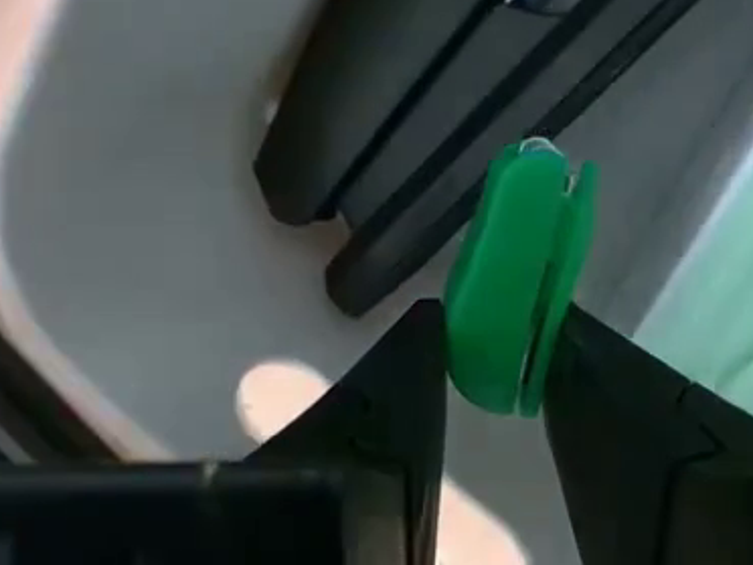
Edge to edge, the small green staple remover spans 1.7 cm.
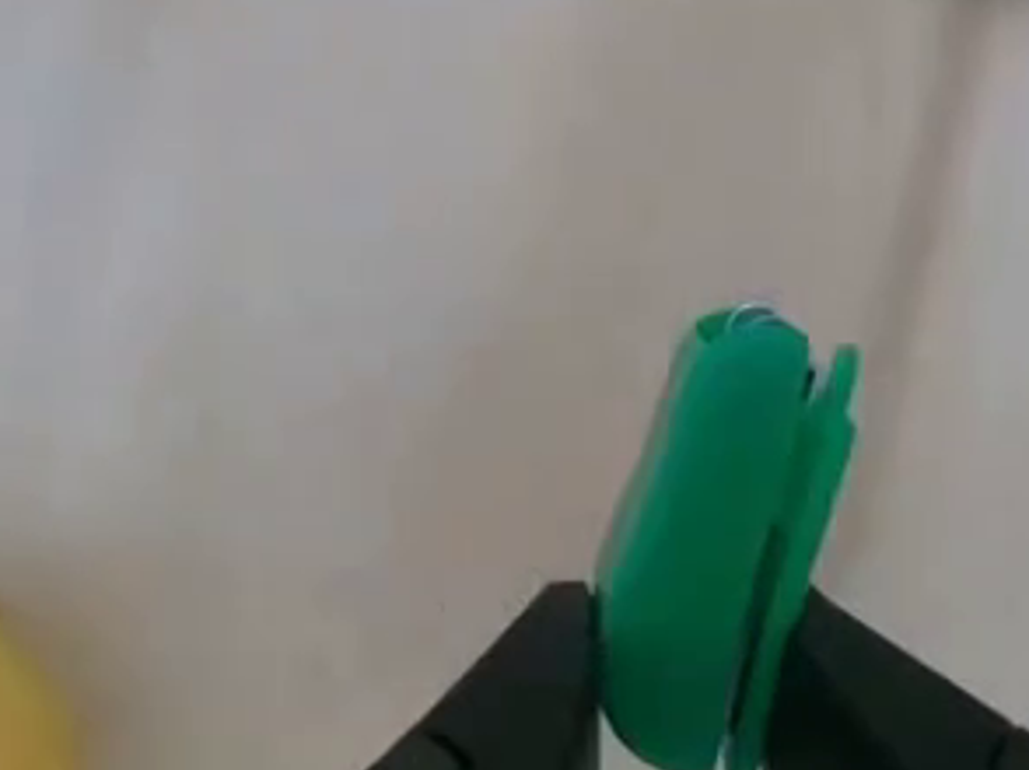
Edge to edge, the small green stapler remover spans 1.7 cm.
